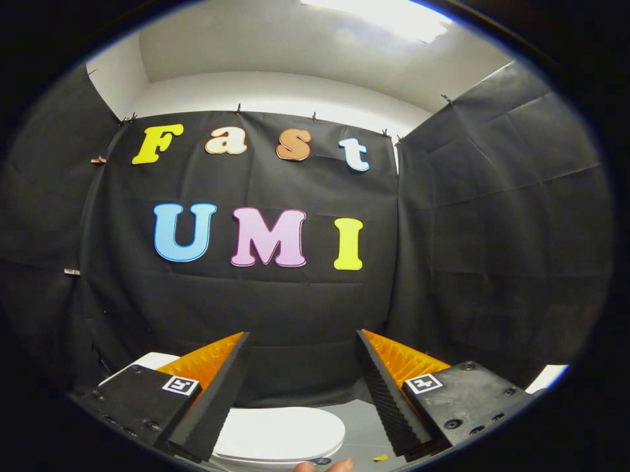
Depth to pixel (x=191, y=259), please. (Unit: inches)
35.1
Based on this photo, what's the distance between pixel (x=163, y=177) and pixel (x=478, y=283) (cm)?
167.2
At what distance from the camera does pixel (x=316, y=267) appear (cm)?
105.3
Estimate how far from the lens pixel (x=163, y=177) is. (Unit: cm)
94.6
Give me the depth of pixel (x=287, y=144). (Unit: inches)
47.4
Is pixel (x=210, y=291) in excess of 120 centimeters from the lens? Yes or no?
no
